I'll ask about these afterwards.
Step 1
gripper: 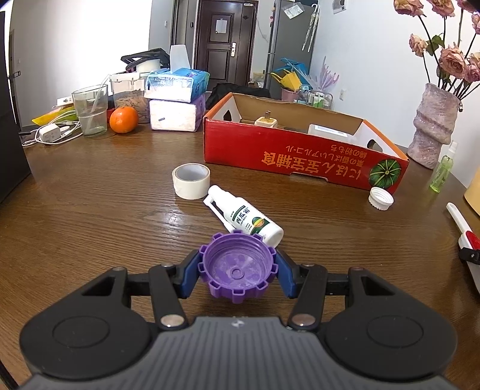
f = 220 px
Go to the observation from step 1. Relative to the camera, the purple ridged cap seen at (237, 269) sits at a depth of 14.1 cm.
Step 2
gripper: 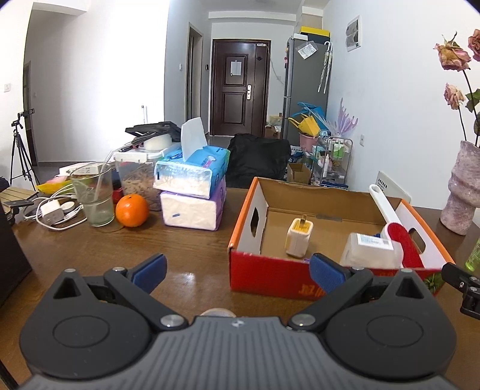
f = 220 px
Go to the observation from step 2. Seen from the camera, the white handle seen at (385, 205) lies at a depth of 34.9 cm.
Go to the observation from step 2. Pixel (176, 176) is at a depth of 34.7 cm.
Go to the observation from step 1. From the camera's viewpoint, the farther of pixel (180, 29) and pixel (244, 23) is pixel (244, 23).
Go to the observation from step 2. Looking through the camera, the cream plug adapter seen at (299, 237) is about 30.5 cm away.
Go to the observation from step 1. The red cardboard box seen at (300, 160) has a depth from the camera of 30.7 cm.
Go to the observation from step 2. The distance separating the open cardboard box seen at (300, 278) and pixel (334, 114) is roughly 252.7 cm.
